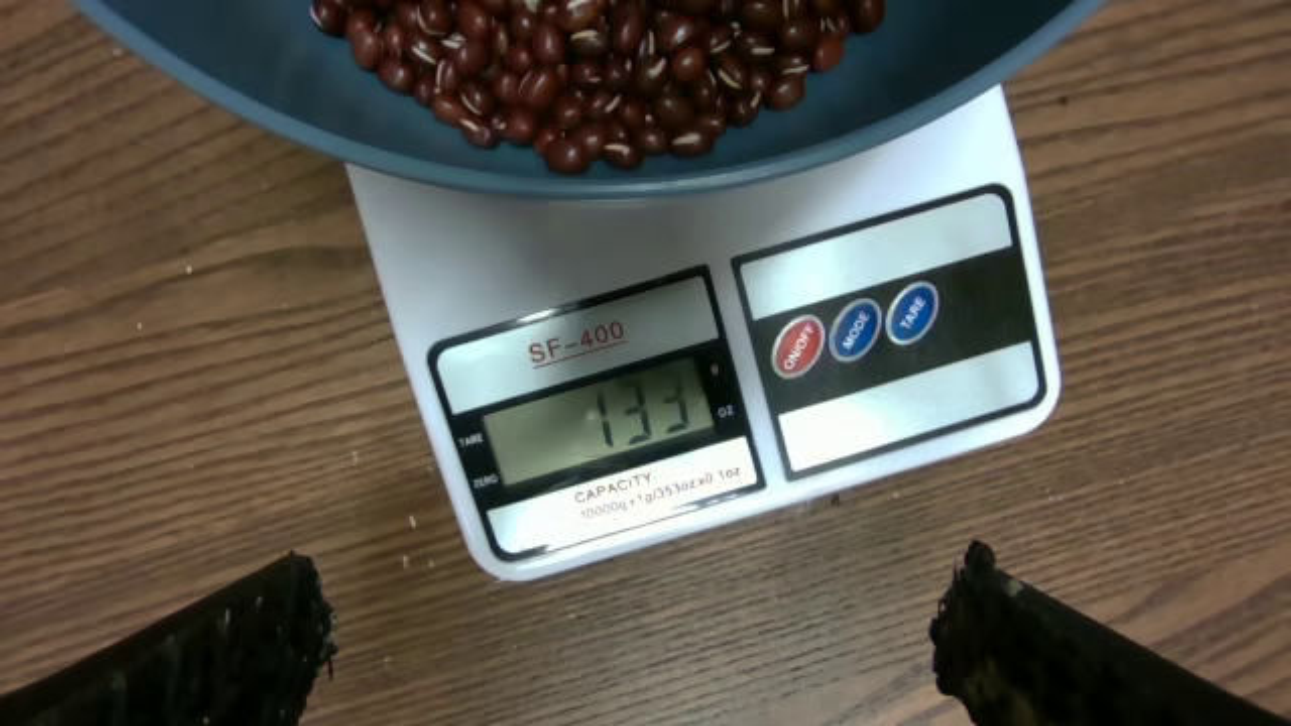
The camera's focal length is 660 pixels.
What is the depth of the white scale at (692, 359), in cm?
15.6
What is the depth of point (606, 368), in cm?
15.4
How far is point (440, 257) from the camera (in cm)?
15.0
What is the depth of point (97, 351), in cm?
16.9
